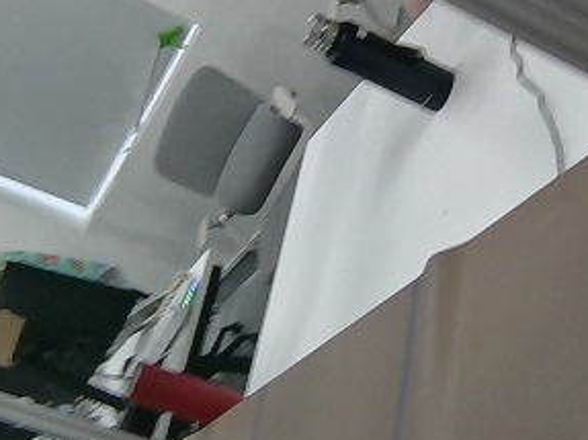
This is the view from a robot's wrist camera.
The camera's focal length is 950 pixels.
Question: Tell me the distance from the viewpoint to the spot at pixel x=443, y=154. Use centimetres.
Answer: 129.9

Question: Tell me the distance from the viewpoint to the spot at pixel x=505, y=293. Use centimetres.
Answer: 79.9

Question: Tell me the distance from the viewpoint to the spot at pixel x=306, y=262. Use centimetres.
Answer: 167.9

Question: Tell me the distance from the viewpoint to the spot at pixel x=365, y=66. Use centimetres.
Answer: 132.8

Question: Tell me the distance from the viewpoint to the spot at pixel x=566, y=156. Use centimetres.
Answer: 99.7

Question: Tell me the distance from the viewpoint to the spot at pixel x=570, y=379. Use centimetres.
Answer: 67.1

